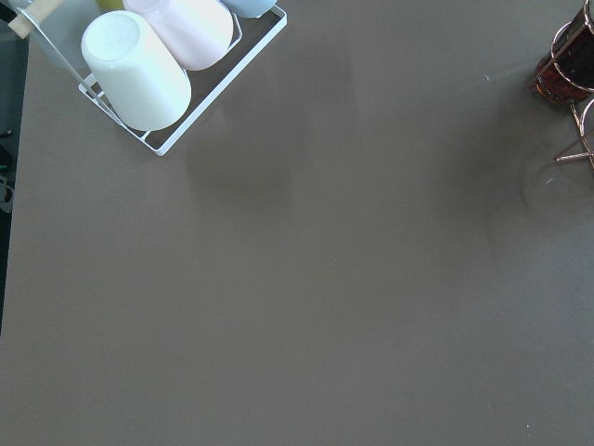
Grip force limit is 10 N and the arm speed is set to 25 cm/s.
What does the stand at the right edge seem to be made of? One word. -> Metal
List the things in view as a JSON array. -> ["white wire rack", "white cup", "pale pink cup", "pale blue cup", "dark container in a copper-coloured wire stand", "grey-brown tabletop"]
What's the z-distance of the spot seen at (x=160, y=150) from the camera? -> 481 mm
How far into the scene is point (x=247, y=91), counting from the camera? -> 503 mm
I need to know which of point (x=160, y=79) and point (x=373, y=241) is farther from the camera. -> point (x=373, y=241)
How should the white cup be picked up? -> Grip it gently around its sides and lift it clear of the rack before moving it away.
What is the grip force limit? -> The grip force limit is 10 N.
